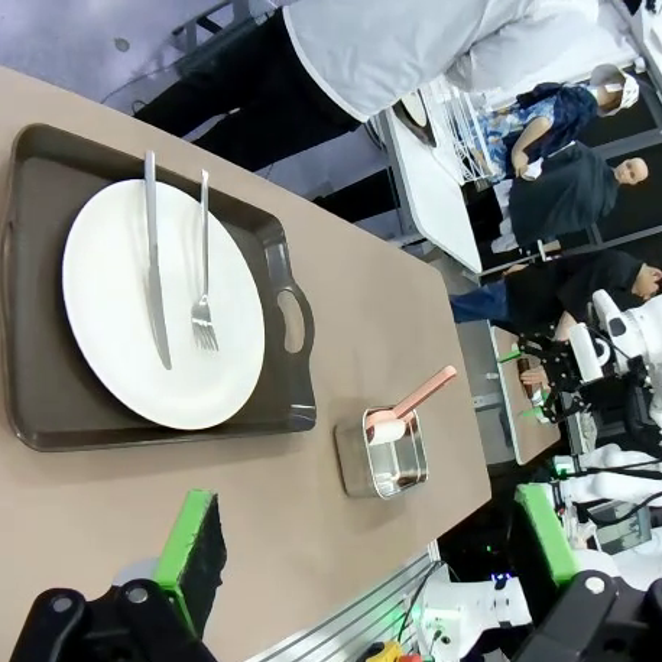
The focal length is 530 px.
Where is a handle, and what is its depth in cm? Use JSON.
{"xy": [450, 372], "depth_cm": 72.5}
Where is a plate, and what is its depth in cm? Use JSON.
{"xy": [205, 389], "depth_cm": 50.5}
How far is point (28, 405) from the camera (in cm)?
34.9
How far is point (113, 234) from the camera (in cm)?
44.5
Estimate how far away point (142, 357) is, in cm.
44.9
